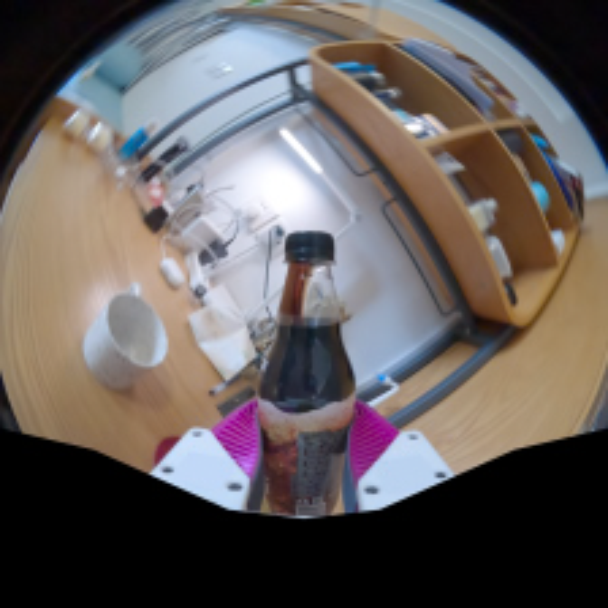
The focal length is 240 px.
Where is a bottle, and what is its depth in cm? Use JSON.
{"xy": [308, 386], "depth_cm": 9.9}
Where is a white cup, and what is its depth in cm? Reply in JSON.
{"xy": [128, 337], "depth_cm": 21.3}
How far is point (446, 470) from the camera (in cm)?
5.8
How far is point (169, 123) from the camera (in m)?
0.396
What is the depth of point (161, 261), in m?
0.404
